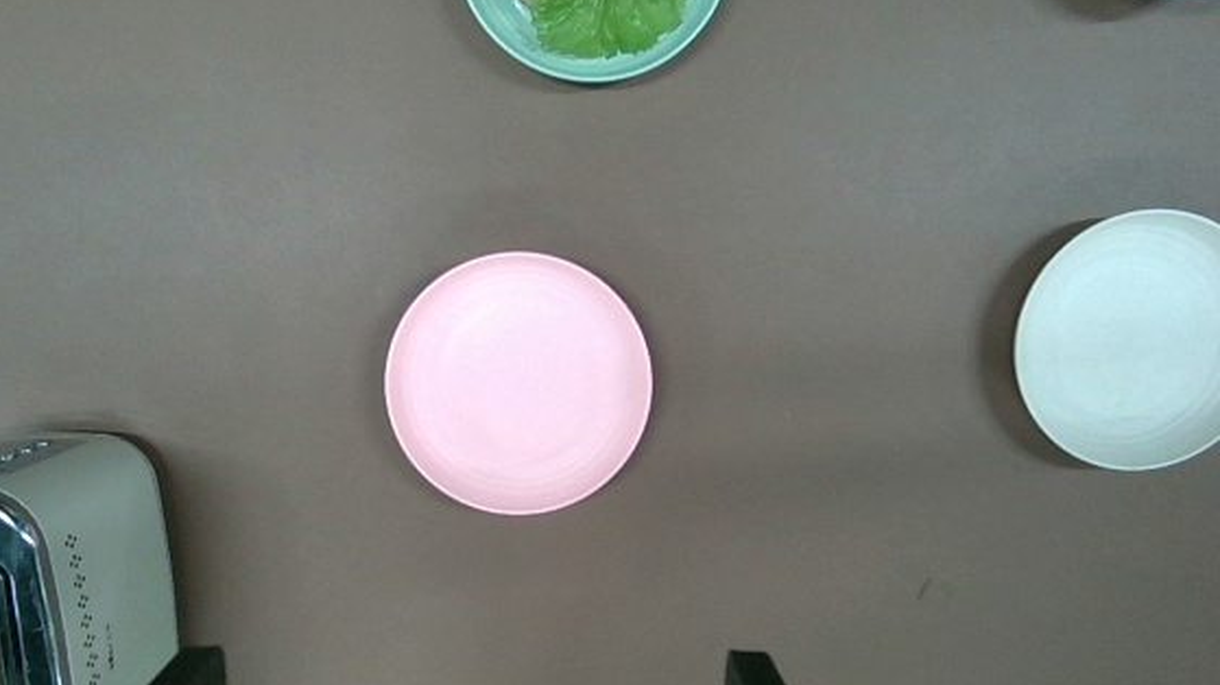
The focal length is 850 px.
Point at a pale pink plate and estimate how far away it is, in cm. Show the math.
Location: (516, 382)
Edge pixels: (385, 382), (651, 382)
Apparent span = 651 - 385 = 266 px
Actual span: about 19.9 cm
Depth = focal length * actual span / apparent span = 850 * 19.9 / 266 = 63.6 cm
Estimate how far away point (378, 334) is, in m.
0.652
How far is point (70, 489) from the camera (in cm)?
54.3
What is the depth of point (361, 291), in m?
0.648
